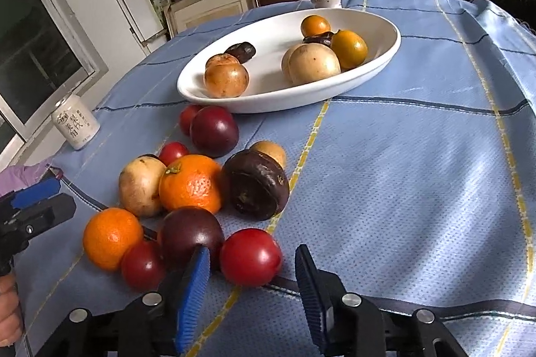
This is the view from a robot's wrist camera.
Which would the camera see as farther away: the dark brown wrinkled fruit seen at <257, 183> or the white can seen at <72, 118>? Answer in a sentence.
In this photo, of the dark brown wrinkled fruit seen at <257, 183> and the white can seen at <72, 118>, the more distant one is the white can.
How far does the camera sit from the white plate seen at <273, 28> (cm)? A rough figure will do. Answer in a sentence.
The white plate seen at <273, 28> lies at roughly 33 cm from the camera.
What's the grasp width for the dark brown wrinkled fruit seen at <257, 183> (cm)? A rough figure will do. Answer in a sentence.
The true width of the dark brown wrinkled fruit seen at <257, 183> is 4 cm.
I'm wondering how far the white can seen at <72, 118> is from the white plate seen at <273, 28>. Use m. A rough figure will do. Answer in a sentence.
A string stretched from the white plate seen at <273, 28> to the white can seen at <72, 118> would measure 0.35 m.
